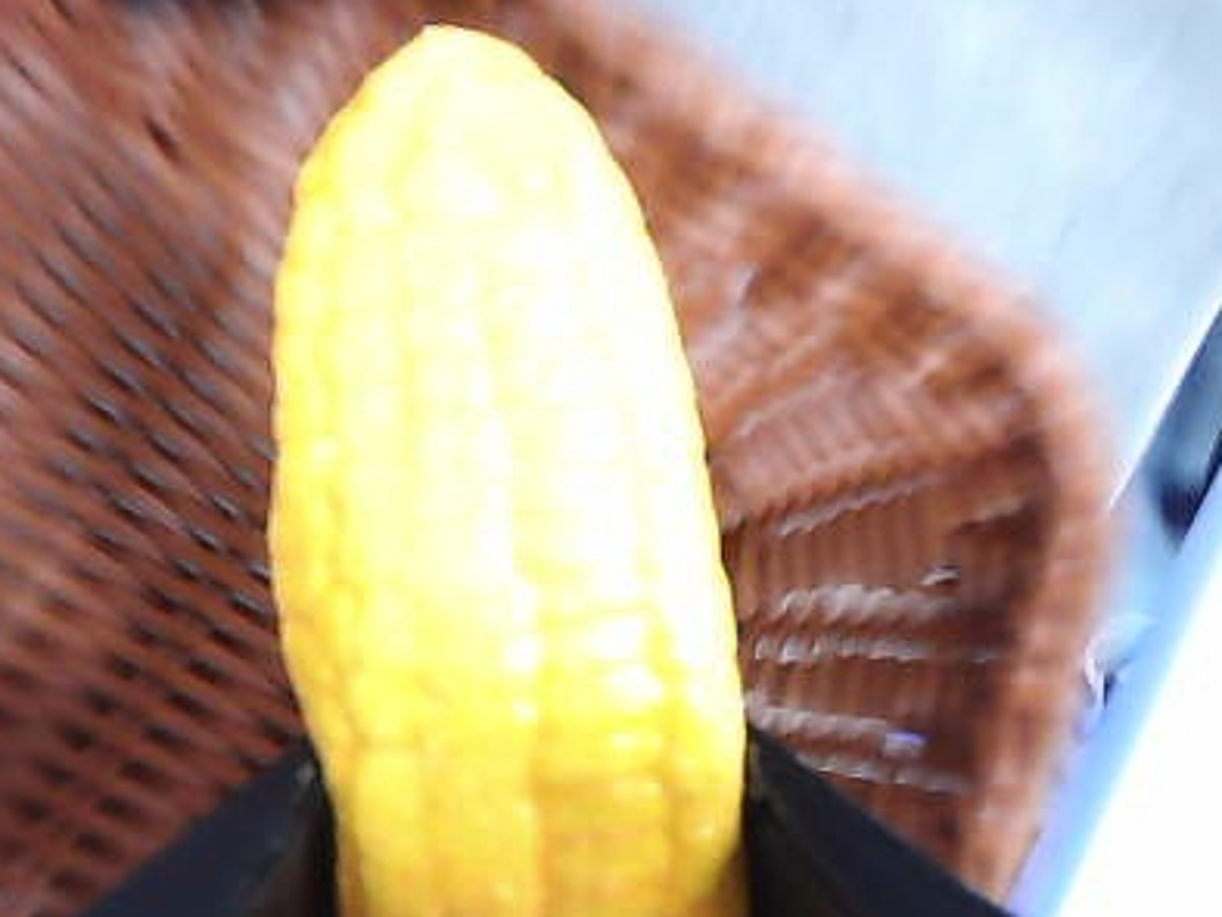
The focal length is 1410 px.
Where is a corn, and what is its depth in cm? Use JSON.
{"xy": [499, 672], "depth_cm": 10.0}
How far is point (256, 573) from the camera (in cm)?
23.2
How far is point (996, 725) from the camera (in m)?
0.22
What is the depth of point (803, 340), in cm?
24.1
